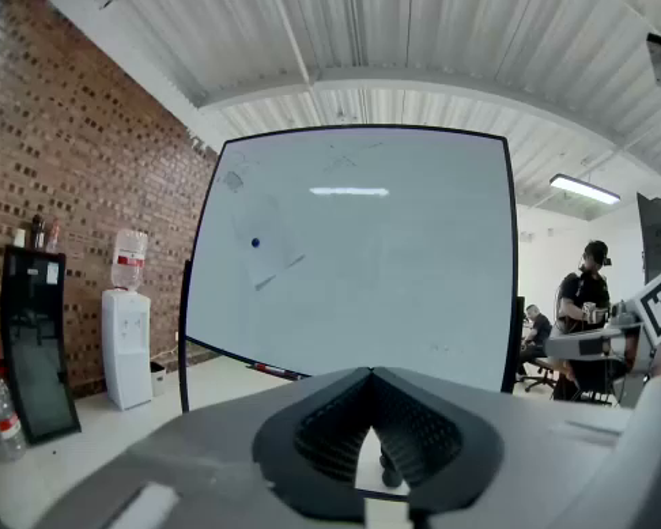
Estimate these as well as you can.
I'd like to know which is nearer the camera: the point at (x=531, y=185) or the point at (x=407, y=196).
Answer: The point at (x=407, y=196)
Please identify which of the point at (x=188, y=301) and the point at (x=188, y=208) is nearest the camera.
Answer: The point at (x=188, y=301)
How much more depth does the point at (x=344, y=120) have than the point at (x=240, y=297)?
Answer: Approximately 1221mm
